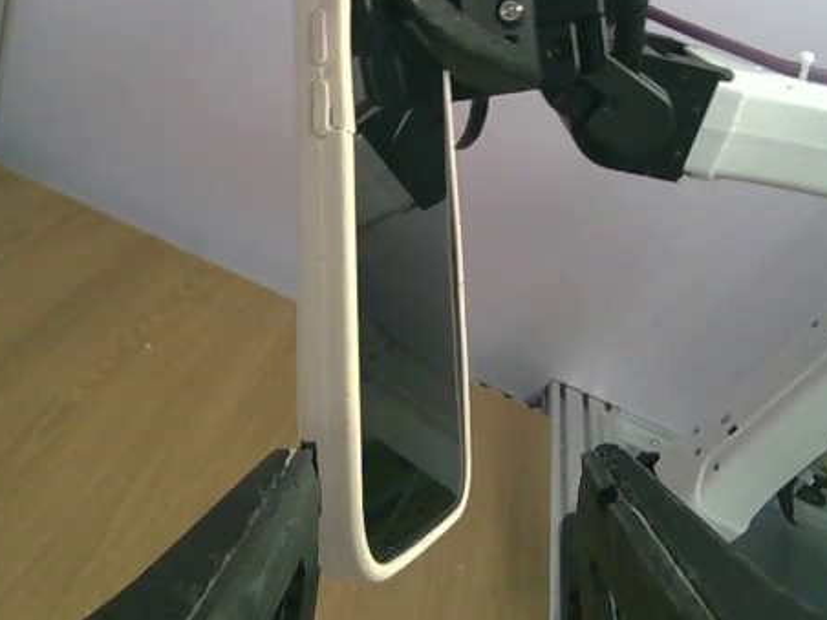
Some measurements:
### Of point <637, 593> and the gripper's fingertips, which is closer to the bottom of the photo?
point <637, 593>

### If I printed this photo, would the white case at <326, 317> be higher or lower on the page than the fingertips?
higher

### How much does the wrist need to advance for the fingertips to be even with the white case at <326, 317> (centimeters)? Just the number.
3.9

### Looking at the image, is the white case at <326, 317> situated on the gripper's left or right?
left

